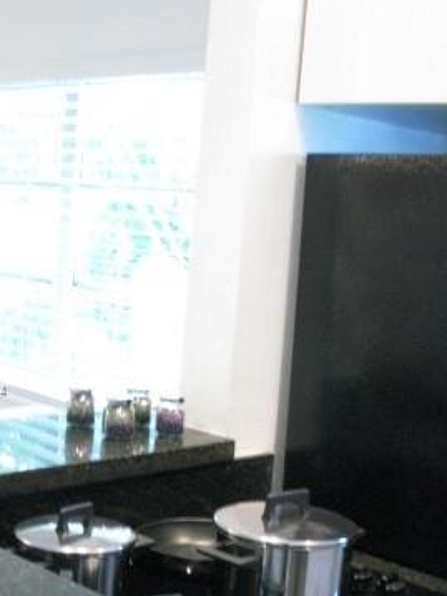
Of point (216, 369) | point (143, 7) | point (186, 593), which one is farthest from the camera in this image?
point (143, 7)

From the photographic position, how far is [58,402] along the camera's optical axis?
392 cm

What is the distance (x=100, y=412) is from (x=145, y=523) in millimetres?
315

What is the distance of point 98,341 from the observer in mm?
3947

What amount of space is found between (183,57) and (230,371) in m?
1.84

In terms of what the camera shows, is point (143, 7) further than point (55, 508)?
Yes

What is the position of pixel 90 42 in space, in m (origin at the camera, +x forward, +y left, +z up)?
(3.83, 0.50, 0.96)

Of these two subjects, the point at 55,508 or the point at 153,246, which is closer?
the point at 55,508

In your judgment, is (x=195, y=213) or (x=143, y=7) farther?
(x=143, y=7)

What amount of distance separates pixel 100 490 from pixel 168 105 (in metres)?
2.21

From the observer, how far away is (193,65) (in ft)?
11.3

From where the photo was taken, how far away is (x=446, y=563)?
1.76 m

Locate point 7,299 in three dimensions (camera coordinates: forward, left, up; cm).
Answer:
(442, 97, -1)

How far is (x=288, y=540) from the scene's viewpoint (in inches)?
57.2

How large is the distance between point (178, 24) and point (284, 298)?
70.5 inches

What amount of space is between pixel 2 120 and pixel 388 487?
3110 millimetres

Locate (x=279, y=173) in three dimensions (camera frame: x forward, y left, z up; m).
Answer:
(1.94, -0.11, 0.24)

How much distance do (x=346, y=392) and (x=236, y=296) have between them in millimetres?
282

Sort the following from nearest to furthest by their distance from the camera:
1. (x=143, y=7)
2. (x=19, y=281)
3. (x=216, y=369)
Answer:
1. (x=216, y=369)
2. (x=143, y=7)
3. (x=19, y=281)

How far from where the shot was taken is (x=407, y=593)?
169 centimetres

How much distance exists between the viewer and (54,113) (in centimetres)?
415

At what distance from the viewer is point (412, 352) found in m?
1.80

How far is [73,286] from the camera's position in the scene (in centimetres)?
407
